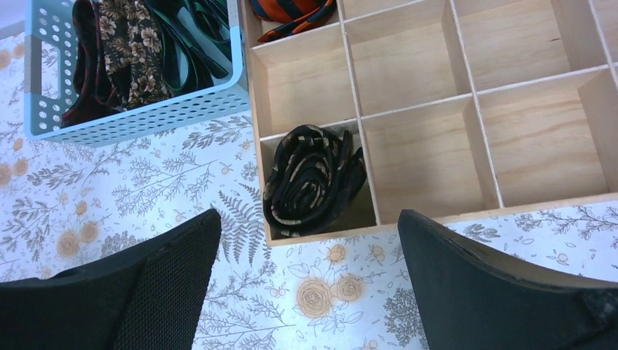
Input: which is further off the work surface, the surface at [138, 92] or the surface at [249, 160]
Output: surface at [138, 92]
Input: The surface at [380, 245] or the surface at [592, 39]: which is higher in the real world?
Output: surface at [592, 39]
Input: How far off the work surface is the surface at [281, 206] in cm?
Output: 6.9
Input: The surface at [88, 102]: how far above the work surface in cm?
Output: 6.6
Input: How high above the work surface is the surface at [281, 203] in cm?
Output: 6.9
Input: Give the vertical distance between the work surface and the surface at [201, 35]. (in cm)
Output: 5.2
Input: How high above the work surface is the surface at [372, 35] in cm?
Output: 1.5
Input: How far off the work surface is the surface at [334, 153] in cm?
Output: 6.0
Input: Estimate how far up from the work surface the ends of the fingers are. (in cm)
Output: 21.0
